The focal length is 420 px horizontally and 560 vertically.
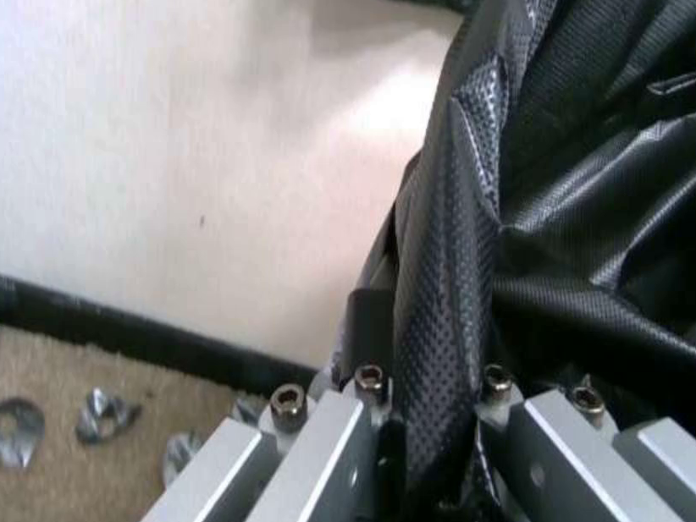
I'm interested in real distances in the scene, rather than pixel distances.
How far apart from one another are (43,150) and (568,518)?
0.44 m

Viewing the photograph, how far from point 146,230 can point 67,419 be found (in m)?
0.16

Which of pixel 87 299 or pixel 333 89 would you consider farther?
pixel 87 299

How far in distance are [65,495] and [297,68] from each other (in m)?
0.35

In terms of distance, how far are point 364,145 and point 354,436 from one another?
29.1cm

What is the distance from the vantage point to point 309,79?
33.5 centimetres

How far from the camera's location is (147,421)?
0.44 m

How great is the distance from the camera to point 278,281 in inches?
16.96

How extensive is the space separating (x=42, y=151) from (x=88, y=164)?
1.48 inches

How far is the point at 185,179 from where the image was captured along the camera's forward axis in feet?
1.25

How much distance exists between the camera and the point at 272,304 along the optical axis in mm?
444

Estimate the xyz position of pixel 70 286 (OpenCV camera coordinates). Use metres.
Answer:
(-0.289, 0.020, 0.445)

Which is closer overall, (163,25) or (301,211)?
(163,25)

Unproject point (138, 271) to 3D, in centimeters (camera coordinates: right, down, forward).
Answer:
(-21.3, 0.9, 43.2)

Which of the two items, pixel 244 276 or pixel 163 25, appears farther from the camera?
pixel 244 276

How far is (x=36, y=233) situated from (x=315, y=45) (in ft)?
1.02

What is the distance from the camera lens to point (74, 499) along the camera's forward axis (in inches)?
14.96

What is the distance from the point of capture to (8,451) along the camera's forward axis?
38.4cm

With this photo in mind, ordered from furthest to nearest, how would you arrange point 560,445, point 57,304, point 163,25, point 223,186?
point 57,304, point 223,186, point 163,25, point 560,445

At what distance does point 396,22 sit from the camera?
31.1cm

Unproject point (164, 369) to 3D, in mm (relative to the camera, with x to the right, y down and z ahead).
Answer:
(-209, 93, 481)

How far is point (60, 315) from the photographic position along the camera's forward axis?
45.3 cm

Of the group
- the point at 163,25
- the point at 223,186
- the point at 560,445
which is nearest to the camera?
the point at 560,445
